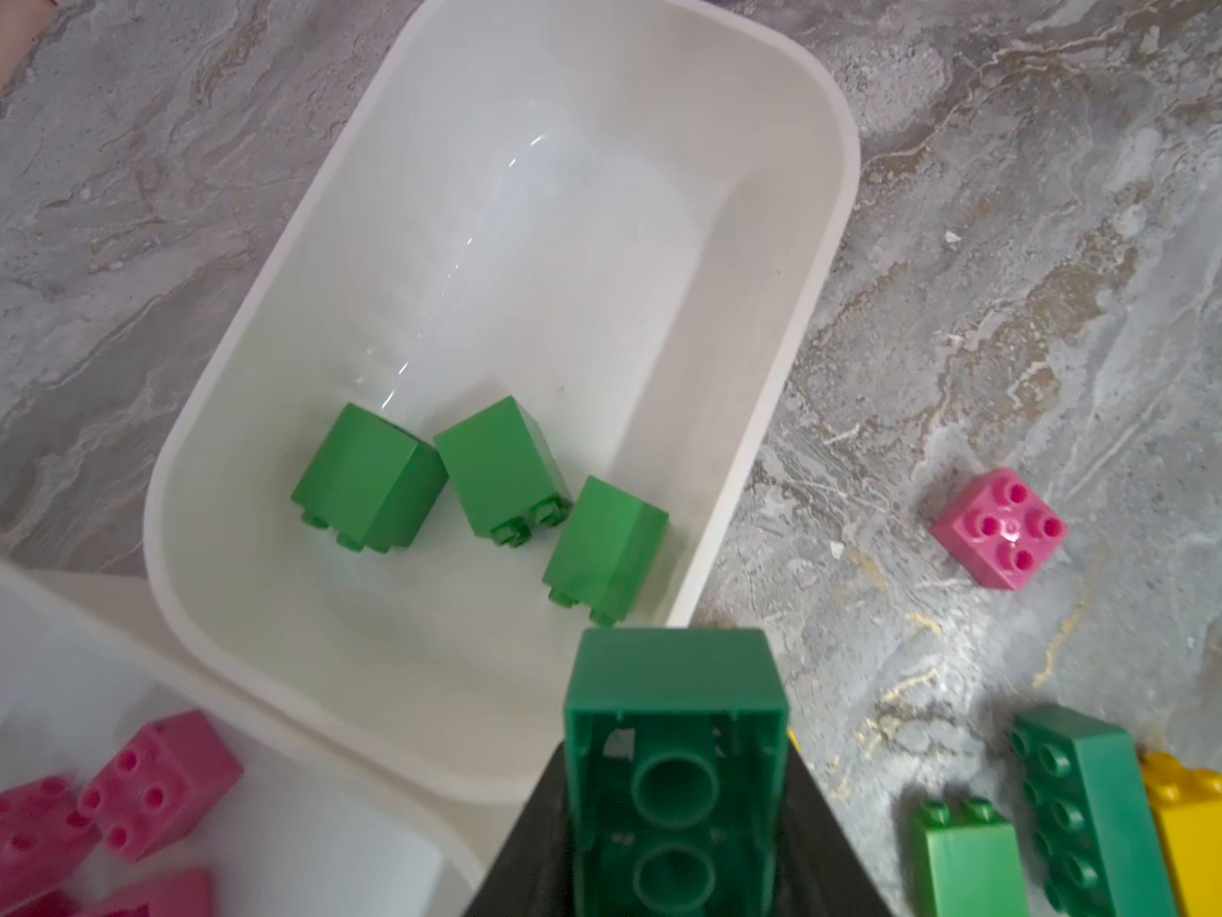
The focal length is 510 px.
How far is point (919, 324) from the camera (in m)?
0.226
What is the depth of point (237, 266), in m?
0.238
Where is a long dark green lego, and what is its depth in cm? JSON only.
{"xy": [672, 708], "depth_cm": 6.9}
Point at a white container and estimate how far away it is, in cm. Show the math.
Pixel: (787, 358)
Edges: (285, 227), (720, 546)
Size in pixels = sqrt((720 - 285)**2 + (546 - 227)**2) = 539 px
Real size ~ 16.7 cm
Distance = focal length * real size / size in pixels = 510 * 16.7 / 539 = 15.8 cm
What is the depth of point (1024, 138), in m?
0.239
